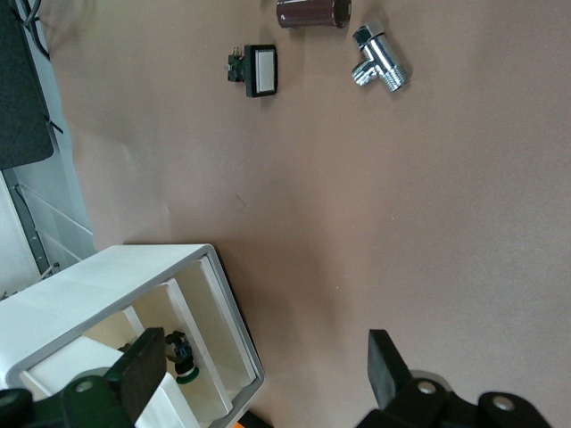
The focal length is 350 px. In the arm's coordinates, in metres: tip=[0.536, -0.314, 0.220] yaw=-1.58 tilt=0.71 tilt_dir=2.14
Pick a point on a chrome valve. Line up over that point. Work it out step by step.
Chrome valve: at (378, 59)
Spot straight below the gripper: (415, 195)
Gap right in the image ≈ -0.040 m
Gap up in the image ≈ 0.120 m
Image right, in the arm's axes = (cos(yaw), sin(yaw)) = (cos(-1.58), sin(-1.58)) = (-0.009, -1.000)
Image up, in the arm's axes = (-sin(yaw), cos(yaw)) = (1.000, -0.009)
Move = gap right × image right + gap up × image up = -0.040 × (-0.009, -1.000) + 0.120 × (1.000, -0.009) = (0.120, 0.039) m
Goal = tip + move = (0.536, -0.314) + (0.120, 0.039) = (0.656, -0.275) m
Length of the move = √(0.120² + 0.039²) = 0.126 m
Lined up already (within 0.02 m)? 0.126 ≥ 0.02, so no
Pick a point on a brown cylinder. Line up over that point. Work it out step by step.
Brown cylinder: at (312, 13)
Spot straight below the gripper: (415, 195)
Gap right in the image ≈ -0.100 m
Gap up in the image ≈ 0.155 m
Image right, in the arm's axes = (cos(yaw), sin(yaw)) = (cos(-1.58), sin(-1.58)) = (-0.009, -1.000)
Image up, in the arm's axes = (-sin(yaw), cos(yaw)) = (1.000, -0.009)
Move = gap right × image right + gap up × image up = -0.100 × (-0.009, -1.000) + 0.155 × (1.000, -0.009) = (0.156, 0.099) m
Goal = tip + move = (0.536, -0.314) + (0.156, 0.099) = (0.692, -0.215) m
Length of the move = √(0.156² + 0.099²) = 0.185 m
Lined up already (within 0.02 m)? 0.185 ≥ 0.02, so no
